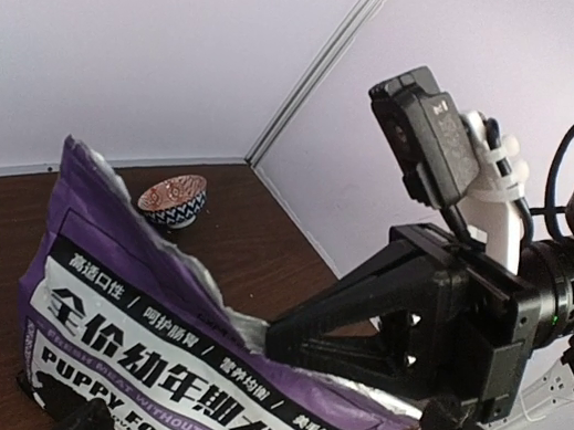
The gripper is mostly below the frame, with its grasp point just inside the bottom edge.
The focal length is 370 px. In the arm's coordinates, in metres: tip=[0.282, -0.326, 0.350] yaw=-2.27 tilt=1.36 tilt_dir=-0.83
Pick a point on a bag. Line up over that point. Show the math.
Bag: at (126, 322)
Spot straight below the gripper: below the image
Offset right in the image ≈ -0.039 m
Offset up in the image ≈ 0.068 m
Image right, in the arm's axes = (cos(yaw), sin(yaw)) = (cos(-2.27), sin(-2.27)) = (-0.644, -0.765)
Image up, in the arm's axes = (-sin(yaw), cos(yaw)) = (0.765, -0.644)
Move = offset right × image right + offset up × image up = -0.039 × (-0.644, -0.765) + 0.068 × (0.765, -0.644) = (0.077, -0.014) m
New position = tip + move = (0.282, -0.326) + (0.077, -0.014) = (0.359, -0.340) m
Distance to move = √(0.077² + (-0.014)²) = 0.078 m
Lined up already (within 0.02 m)? 0.078 ≥ 0.02, so no
